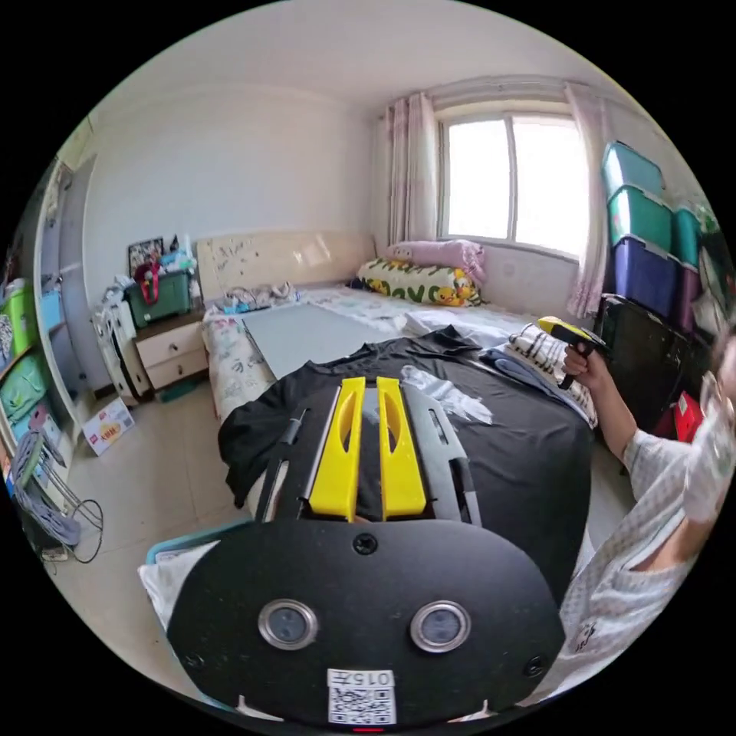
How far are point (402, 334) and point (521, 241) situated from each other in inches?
78.31

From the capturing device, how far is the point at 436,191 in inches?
76.21

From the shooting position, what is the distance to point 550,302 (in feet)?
4.924

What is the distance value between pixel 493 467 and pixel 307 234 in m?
2.765

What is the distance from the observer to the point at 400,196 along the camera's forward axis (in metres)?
2.082

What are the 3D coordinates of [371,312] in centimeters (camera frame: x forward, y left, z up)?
(136.5, -0.6, 41.1)

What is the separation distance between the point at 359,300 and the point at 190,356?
1.475 m

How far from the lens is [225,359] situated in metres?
0.785

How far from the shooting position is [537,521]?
0.227 m

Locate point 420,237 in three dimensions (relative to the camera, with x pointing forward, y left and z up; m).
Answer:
(2.191, -0.588, 1.625)

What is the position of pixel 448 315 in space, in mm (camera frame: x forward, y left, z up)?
(1087, -417, 322)

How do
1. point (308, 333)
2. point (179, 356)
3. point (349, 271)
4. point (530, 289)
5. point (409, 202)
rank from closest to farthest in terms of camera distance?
point (308, 333) → point (179, 356) → point (530, 289) → point (409, 202) → point (349, 271)

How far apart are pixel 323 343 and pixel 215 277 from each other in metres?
1.746

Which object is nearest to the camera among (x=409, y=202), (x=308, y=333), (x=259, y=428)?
(x=259, y=428)

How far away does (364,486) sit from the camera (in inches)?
12.56

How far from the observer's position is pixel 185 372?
135.2 cm

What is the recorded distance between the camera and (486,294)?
1.961 metres

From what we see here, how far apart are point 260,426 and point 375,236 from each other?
312.8 centimetres

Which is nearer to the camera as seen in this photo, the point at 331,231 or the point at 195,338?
the point at 195,338

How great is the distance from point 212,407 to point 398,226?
8.993 feet

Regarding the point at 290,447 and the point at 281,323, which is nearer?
the point at 290,447

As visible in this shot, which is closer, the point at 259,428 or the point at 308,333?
the point at 259,428

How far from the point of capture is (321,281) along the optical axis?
2.482m
